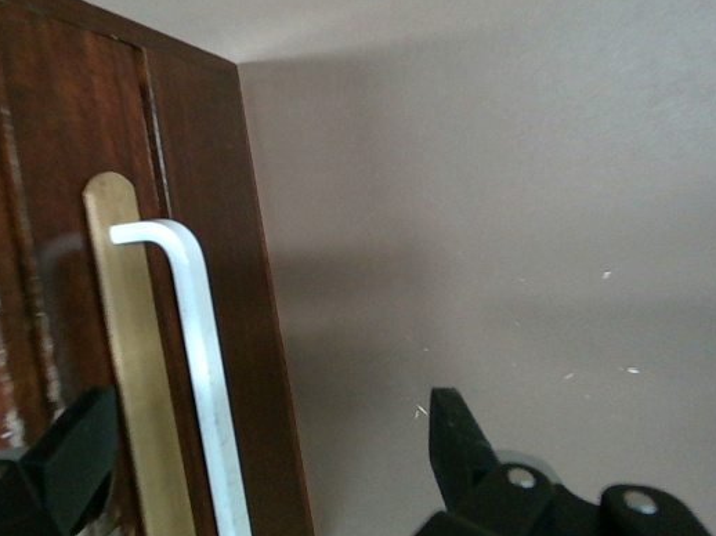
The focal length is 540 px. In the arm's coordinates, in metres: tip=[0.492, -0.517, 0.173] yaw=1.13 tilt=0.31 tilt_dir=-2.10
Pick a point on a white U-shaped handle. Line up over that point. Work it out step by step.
White U-shaped handle: pixel (177, 241)
Going straight down, the gripper lands at: (376, 294)
Error right in the picture ≈ -0.044 m
Error up in the picture ≈ 0.051 m
Picture right, in the arm's axes = (cos(yaw), sin(yaw)) = (cos(1.13), sin(1.13)) = (0.427, 0.904)
Picture up, in the arm's axes = (-sin(yaw), cos(yaw)) = (-0.904, 0.427)
Move = error right × picture right + error up × picture up = -0.044 × (0.427, 0.904) + 0.051 × (-0.904, 0.427) = (-0.065, -0.018) m
Target = tip + move = (0.492, -0.517) + (-0.065, -0.018) = (0.427, -0.535) m
Length of the move = √((-0.065)² + (-0.018)²) = 0.067 m
Lined up before moving (within 0.02 m)? 0.067 ≥ 0.02, so no
